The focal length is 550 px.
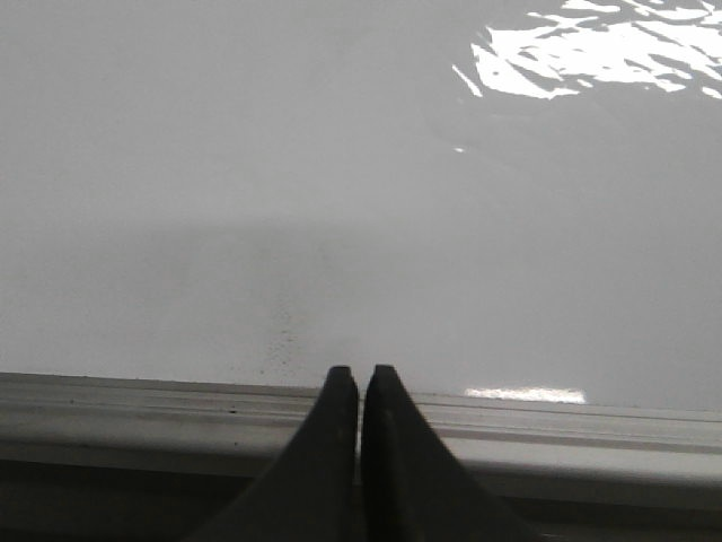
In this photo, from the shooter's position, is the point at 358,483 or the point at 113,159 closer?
the point at 358,483

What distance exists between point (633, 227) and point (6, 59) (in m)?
0.212

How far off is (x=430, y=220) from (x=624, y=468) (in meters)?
0.083

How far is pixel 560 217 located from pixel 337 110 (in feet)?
0.251

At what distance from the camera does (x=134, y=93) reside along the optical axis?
0.185 m

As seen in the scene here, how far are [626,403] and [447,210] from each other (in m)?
0.073

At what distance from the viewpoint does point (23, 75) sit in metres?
0.189

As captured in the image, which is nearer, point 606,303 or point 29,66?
point 606,303

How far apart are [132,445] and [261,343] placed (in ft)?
0.139

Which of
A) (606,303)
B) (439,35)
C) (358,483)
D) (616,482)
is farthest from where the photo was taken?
(439,35)

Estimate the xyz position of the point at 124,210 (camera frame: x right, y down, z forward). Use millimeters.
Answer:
(-75, -12, 177)

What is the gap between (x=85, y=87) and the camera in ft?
0.612

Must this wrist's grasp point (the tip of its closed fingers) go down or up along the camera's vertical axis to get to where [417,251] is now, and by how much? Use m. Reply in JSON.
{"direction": "up", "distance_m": 0.032}

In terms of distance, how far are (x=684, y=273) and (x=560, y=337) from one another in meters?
0.041

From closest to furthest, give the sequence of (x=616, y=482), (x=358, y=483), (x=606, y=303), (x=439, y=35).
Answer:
1. (x=358, y=483)
2. (x=616, y=482)
3. (x=606, y=303)
4. (x=439, y=35)

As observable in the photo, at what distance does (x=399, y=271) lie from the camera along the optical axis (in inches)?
6.55

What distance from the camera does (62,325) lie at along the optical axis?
0.562ft

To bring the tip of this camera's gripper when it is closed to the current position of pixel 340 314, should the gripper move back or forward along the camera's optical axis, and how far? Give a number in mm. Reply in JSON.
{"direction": "forward", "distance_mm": 48}

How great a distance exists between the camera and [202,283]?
17.0 cm

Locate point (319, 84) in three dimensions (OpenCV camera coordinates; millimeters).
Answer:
(-14, -53, 179)

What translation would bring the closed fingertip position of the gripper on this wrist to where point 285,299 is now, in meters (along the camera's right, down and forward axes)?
(-0.022, -0.018, 0.050)

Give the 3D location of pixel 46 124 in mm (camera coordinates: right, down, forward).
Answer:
(-104, -41, 185)

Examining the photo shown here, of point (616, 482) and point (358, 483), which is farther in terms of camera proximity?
point (616, 482)

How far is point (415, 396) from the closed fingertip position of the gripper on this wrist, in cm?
4.1

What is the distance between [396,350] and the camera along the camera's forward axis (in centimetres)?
16.1

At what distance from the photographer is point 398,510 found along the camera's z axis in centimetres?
6.6

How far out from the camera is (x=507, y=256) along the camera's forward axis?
0.165 metres
